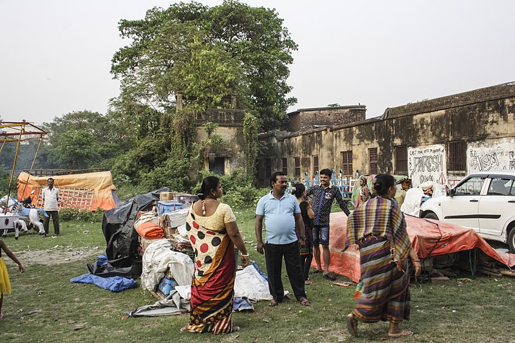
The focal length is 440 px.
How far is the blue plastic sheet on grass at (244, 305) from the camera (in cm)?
588.3
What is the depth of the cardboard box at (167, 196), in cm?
957.0
